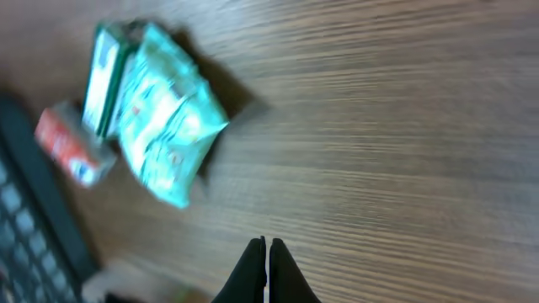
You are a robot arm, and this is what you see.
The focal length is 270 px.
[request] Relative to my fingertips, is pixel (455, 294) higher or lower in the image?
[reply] Lower.
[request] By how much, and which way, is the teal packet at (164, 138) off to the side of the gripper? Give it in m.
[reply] Left: 0.072 m.
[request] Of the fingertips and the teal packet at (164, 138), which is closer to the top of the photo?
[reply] The teal packet at (164, 138).
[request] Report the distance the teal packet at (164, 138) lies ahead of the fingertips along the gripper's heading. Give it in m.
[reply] 0.105 m.
